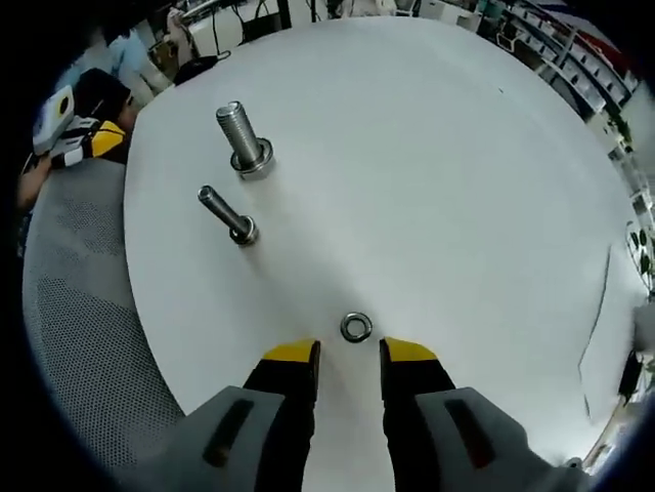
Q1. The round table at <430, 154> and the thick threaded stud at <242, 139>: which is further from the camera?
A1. The round table.

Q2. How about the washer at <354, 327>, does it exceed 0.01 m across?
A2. Yep.

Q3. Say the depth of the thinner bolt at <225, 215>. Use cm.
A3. 10.8 cm.

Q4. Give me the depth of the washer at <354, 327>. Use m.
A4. 0.129 m.

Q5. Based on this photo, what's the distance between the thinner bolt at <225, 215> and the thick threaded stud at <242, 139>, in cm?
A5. 6.3 cm.

